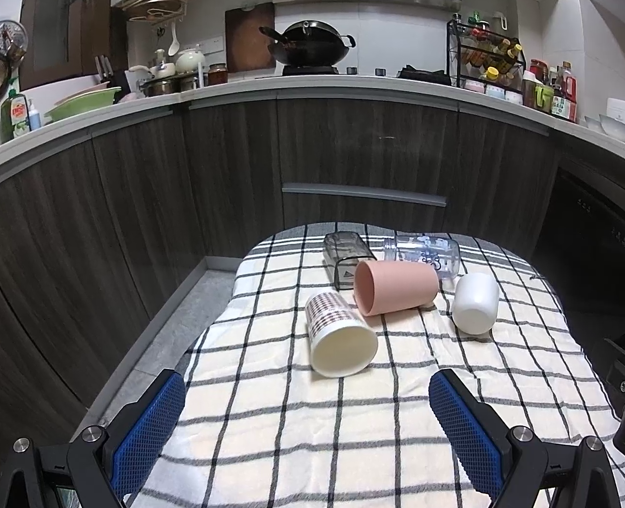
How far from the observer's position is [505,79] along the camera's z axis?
0.910 m

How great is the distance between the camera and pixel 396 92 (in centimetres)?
80.3

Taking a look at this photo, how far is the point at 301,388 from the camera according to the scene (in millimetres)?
292

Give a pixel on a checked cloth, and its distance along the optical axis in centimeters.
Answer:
(311, 443), 23.6 centimeters

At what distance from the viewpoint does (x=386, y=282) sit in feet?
1.178

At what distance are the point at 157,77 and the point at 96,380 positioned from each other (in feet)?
4.683

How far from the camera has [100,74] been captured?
928mm

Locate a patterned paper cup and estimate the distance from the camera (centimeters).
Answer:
(340, 336), 28.4 centimeters

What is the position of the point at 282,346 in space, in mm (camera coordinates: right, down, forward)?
(-37, 111, 346)

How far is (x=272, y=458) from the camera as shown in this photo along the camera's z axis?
0.221 m

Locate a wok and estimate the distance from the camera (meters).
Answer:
[306,47], 0.917 meters

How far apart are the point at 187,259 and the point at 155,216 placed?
0.903 feet

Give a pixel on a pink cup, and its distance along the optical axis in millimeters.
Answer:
(395, 286), 362 millimeters

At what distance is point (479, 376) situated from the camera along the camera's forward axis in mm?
293

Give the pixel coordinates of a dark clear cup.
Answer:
(347,259)

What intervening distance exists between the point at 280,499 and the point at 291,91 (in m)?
1.001

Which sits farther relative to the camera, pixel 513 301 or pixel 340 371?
pixel 513 301

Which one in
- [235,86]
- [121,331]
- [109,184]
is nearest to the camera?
[109,184]

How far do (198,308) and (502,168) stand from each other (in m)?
1.251

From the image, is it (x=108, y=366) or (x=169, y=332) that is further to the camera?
(x=169, y=332)

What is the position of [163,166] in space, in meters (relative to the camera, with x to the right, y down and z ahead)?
(-0.514, -0.318, 0.917)

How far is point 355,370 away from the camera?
30.6 centimetres

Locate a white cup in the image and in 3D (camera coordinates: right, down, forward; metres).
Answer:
(476, 304), at (0.206, 0.058, 0.329)
